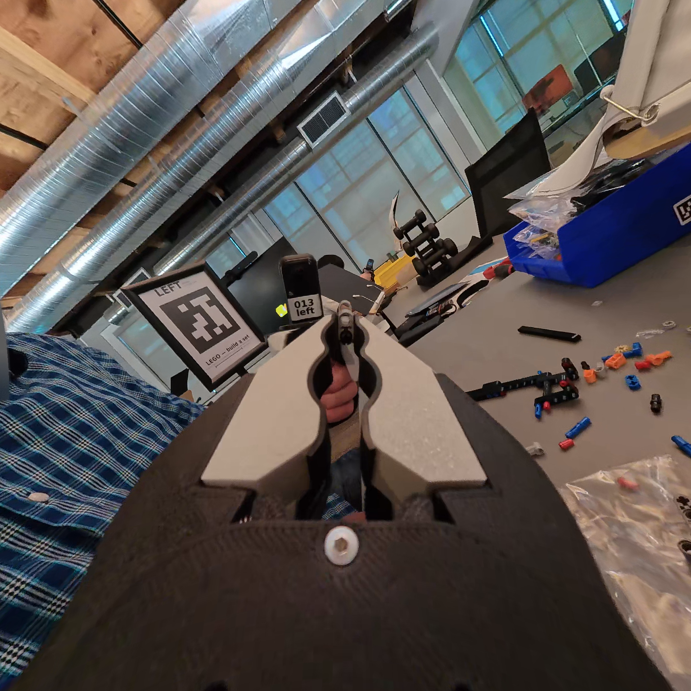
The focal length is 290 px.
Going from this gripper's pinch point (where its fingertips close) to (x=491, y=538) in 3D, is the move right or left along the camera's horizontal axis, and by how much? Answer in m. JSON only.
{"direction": "right", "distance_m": 0.027}

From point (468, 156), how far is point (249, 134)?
3.419m

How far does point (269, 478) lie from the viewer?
6.4cm

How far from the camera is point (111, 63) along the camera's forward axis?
2.376m

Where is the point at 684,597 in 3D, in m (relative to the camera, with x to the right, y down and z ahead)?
(0.162, 0.121, 0.139)

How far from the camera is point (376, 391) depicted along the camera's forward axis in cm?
9.7

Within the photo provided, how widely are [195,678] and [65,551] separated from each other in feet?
0.716

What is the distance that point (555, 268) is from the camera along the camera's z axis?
0.420m

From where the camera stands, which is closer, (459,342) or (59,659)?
(59,659)

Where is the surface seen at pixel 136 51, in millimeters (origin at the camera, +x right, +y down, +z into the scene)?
(-1755, -2464, 2431)

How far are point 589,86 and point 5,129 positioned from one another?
6.316 metres

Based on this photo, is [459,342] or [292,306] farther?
[459,342]

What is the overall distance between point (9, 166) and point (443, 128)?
17.258ft

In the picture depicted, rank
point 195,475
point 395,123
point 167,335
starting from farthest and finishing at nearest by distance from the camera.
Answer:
point 395,123 > point 167,335 > point 195,475

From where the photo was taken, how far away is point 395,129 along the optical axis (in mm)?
4721

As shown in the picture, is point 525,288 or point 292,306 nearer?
point 292,306

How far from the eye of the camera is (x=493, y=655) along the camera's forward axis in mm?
39

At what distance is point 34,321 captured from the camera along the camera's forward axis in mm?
3321

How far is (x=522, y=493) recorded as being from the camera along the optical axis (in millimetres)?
61

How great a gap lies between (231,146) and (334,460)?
3563mm

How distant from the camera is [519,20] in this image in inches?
152.46

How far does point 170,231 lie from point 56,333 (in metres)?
2.418

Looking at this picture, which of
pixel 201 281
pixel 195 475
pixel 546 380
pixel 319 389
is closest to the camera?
pixel 195 475

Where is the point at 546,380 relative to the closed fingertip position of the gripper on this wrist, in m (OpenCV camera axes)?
(0.212, 0.052, 0.154)

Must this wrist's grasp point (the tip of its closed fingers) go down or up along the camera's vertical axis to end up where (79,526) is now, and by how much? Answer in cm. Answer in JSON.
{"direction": "down", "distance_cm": 12.9}

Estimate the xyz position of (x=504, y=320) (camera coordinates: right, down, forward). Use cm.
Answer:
(27.8, -4.4, 50.6)

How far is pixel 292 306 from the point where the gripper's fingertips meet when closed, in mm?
219
